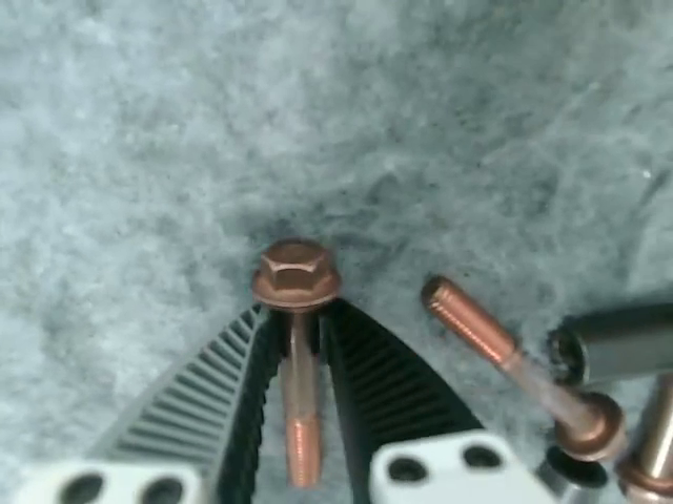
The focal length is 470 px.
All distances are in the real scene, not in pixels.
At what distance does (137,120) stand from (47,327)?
62 millimetres

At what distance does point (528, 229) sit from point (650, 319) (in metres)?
0.04

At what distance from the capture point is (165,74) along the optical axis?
0.335 ft

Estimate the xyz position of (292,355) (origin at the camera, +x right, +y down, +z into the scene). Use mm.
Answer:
(-11, 25, 118)

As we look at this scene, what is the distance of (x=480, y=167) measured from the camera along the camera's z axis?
113mm

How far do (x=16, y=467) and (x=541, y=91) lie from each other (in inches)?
7.09

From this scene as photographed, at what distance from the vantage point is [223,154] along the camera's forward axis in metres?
0.11

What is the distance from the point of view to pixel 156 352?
129 millimetres

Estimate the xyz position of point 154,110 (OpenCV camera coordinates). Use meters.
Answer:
(-0.040, -0.032, 0.105)

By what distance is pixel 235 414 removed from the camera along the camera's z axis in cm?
8.8

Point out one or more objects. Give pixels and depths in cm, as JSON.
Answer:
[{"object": "copper bolt", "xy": [297, 275], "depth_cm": 10.8}]

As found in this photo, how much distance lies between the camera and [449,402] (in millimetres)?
90

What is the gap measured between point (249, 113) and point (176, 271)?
0.144ft

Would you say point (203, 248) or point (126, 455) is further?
point (203, 248)

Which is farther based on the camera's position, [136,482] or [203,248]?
[203,248]

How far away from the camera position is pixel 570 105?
0.358ft

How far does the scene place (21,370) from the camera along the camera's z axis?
0.429 ft
